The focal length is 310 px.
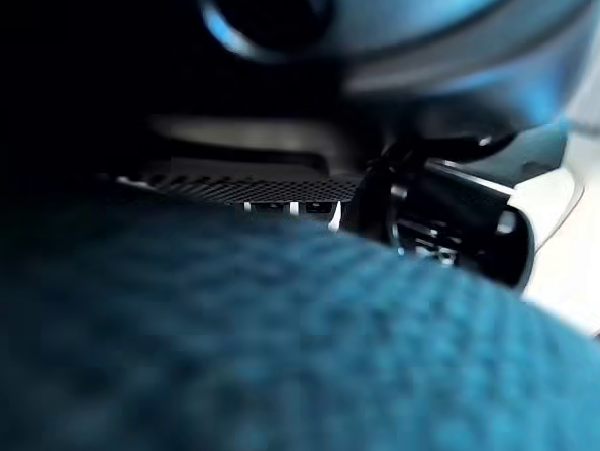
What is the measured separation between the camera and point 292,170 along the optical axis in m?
0.069

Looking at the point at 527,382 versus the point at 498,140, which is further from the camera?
the point at 498,140

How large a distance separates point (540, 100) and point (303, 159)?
2.15 inches

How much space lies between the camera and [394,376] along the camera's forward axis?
0.035 metres

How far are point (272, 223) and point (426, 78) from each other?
3.6cm

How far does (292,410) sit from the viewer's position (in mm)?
32

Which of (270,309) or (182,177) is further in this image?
(182,177)

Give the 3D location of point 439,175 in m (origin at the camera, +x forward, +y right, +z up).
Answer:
(0.072, 0.033, 0.012)

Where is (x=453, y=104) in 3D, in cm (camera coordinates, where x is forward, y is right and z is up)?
(6.2, 3.1, 2.4)

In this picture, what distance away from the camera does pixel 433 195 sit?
71 mm

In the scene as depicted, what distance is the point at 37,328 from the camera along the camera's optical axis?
3.3cm

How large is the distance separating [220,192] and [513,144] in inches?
3.01

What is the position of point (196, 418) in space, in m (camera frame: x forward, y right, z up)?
(0.030, -0.010, -0.019)

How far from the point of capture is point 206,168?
0.061 metres

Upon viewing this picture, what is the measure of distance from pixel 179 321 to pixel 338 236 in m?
0.027

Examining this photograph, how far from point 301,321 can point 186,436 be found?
0.053 ft

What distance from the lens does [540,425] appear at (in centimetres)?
3.4

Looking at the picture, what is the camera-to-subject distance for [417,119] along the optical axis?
0.201 feet

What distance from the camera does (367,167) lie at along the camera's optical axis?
0.074 m

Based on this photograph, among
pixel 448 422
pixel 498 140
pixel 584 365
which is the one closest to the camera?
pixel 448 422

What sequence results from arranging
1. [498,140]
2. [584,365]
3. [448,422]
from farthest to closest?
[498,140] → [584,365] → [448,422]

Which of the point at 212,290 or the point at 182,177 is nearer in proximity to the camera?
the point at 212,290
